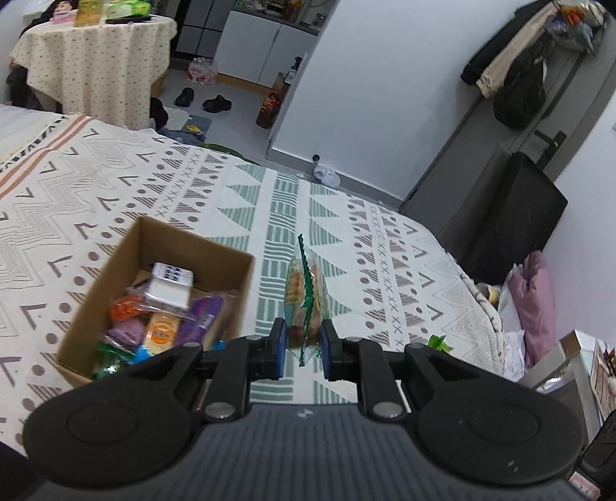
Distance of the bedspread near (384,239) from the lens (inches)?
About 24.8 inches.
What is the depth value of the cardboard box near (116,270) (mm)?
About 262 millimeters.
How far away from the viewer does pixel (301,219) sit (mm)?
About 570 millimeters.
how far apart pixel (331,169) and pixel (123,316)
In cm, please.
About 150.1 centimeters.
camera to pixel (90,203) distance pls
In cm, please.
About 38.6 centimeters.
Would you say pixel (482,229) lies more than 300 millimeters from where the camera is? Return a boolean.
True
